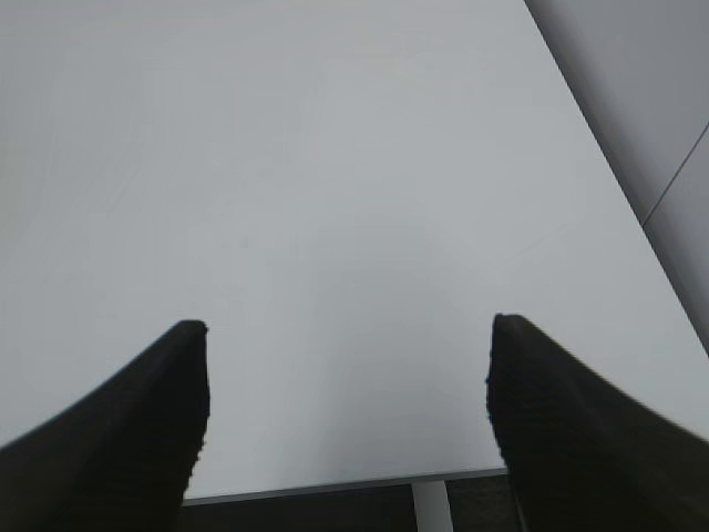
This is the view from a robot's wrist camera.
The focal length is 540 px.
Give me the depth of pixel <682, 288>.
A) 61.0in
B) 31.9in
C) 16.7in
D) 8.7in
C)
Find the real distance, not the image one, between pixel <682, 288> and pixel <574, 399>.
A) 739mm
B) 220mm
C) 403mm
C)
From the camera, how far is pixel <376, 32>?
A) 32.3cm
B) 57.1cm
B)
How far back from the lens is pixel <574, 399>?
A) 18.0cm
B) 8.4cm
B)
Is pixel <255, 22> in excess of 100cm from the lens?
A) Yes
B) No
B)
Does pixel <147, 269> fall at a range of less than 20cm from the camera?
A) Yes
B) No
B)
